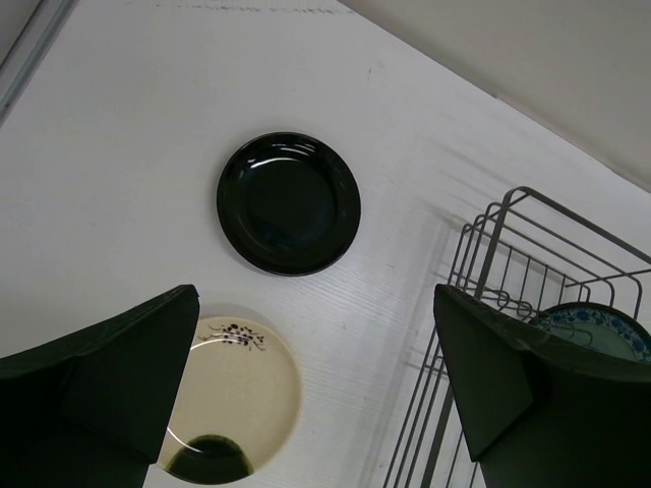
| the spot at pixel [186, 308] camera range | 5.4 inches. |
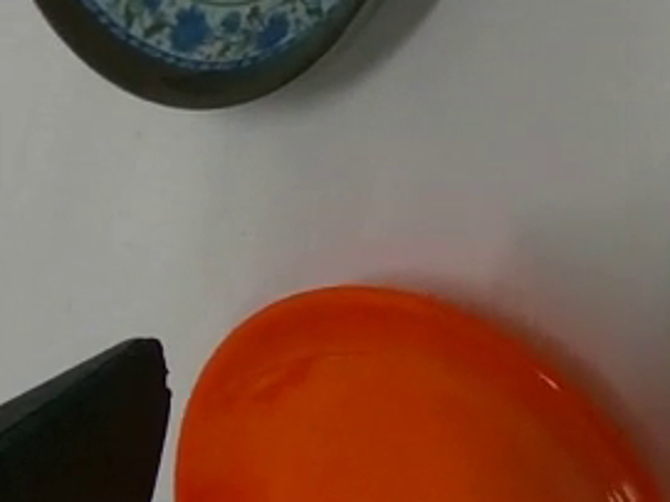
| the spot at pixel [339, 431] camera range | 9.5 inches. |
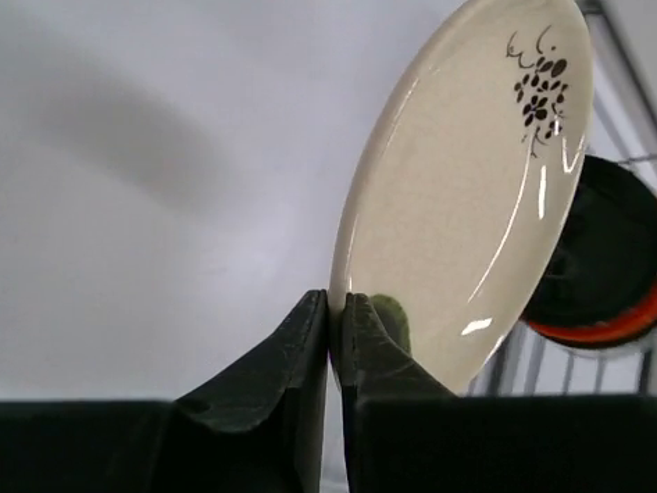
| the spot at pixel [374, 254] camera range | 5.7 inches. |
